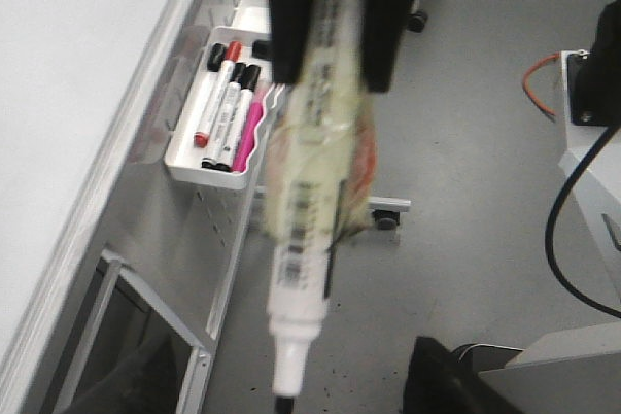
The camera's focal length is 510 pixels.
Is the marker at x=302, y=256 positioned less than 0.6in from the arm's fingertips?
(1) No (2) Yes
(1) No
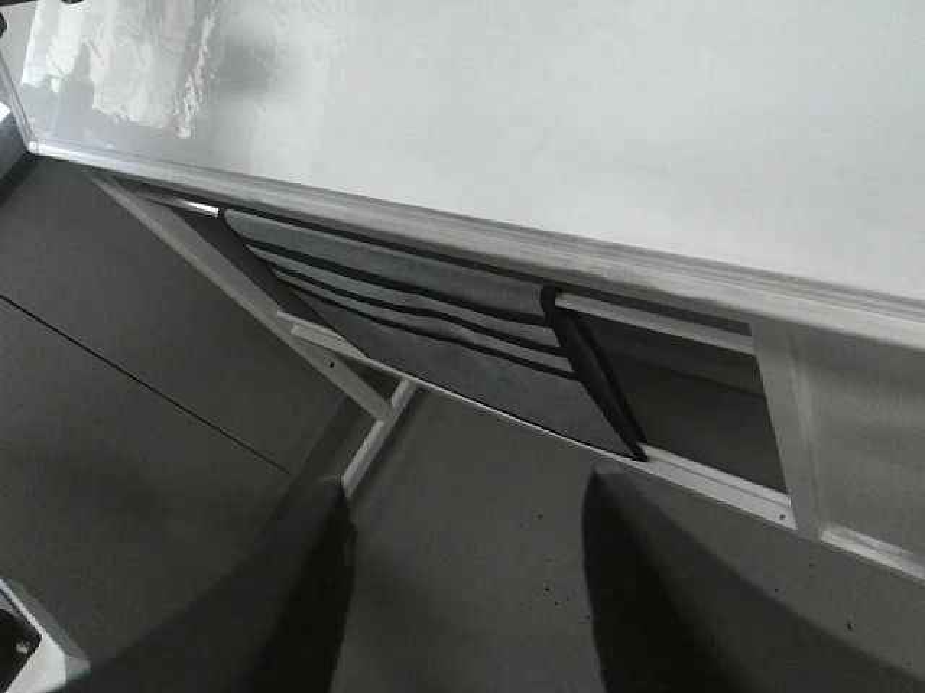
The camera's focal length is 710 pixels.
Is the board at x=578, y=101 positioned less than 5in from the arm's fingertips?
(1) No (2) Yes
(1) No
